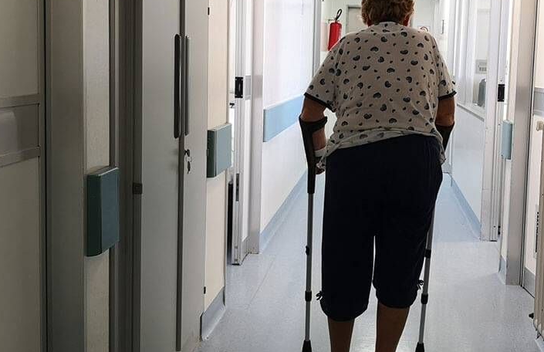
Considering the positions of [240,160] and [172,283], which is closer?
[172,283]

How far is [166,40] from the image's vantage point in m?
2.81

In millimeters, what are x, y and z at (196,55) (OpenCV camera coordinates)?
(-299, -481, 3236)

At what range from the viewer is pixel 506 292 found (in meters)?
4.64

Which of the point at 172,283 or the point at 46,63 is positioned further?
the point at 172,283

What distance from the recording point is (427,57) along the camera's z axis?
9.28 feet

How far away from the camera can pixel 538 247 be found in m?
3.43

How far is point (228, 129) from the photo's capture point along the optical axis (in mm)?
4008

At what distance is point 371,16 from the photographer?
9.75 ft

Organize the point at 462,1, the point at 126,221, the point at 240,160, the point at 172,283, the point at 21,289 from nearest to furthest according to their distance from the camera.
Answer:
1. the point at 21,289
2. the point at 126,221
3. the point at 172,283
4. the point at 240,160
5. the point at 462,1

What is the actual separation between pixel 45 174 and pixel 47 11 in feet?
1.36

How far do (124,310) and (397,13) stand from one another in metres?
1.44

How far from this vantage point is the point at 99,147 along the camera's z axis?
2.33 meters

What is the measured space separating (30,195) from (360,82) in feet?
3.99

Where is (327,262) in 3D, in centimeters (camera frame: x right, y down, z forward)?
(20, 31, 289)

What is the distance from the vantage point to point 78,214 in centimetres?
217

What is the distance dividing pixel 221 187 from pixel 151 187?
142cm

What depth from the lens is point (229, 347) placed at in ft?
12.0

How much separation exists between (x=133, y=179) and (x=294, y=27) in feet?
17.0

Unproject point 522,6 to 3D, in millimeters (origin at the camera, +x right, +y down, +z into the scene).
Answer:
(1487, -1007, 4654)

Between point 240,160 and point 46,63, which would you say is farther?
point 240,160

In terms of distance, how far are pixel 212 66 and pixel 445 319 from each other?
1.76 m

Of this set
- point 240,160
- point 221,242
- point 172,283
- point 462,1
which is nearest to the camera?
point 172,283
